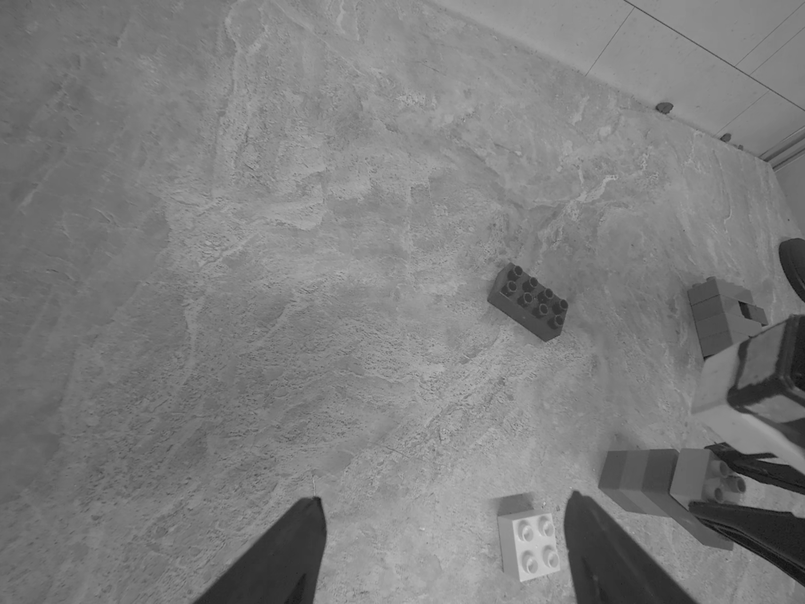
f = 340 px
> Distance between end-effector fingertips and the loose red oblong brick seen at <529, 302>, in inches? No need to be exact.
7
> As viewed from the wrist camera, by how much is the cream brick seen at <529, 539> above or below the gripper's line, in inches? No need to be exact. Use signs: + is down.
5
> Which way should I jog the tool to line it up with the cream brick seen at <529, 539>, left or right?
right
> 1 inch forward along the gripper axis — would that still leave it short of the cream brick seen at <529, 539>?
yes
